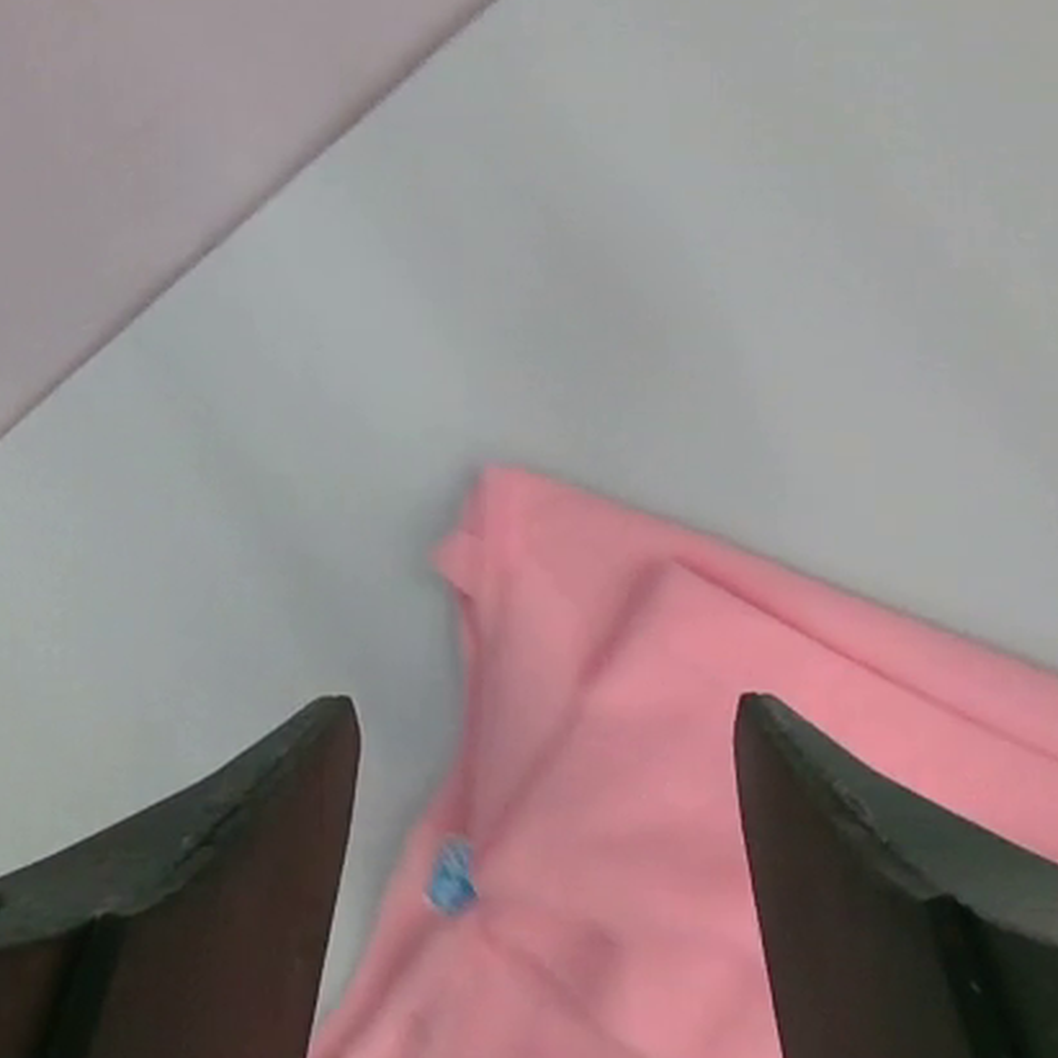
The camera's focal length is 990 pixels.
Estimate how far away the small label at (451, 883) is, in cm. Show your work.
True size ≈ 2.2 cm
Edge pixels: (451, 837), (451, 915)
Size in the image = 915 − 837 = 78 px
Distance from the camera = focal length × true size / size in the image = 990 × 2.2 / 78 = 27.9 cm
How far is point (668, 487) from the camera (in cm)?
26.5
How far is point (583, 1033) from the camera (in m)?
0.274
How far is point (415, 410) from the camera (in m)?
0.284
